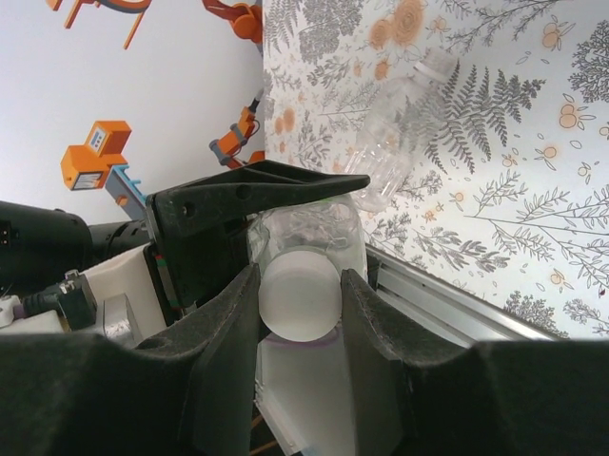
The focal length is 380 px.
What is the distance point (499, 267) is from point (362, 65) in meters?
0.279

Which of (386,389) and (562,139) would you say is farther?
(562,139)

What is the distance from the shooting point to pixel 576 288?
274 mm

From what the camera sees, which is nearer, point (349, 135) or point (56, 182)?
point (349, 135)

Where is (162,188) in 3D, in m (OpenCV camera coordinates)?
(-0.275, -0.073, 0.713)

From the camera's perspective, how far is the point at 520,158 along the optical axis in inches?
11.67

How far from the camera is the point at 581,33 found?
249 mm

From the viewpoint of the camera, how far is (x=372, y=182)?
1.512ft

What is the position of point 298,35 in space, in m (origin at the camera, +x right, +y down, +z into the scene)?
(-0.012, -0.290, 0.564)

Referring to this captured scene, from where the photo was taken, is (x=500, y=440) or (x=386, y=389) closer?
(x=500, y=440)

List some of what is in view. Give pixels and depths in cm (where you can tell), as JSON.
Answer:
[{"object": "clear bottle", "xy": [400, 133]}, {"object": "white cap", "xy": [300, 295], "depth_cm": 14.5}]

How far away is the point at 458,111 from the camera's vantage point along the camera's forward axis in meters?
0.340

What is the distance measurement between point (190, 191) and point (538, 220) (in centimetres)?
26.2

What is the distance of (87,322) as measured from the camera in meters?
0.142

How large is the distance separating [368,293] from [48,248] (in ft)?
0.600

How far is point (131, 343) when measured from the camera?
14.3cm

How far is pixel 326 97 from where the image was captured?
52.1 centimetres

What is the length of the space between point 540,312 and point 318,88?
397mm
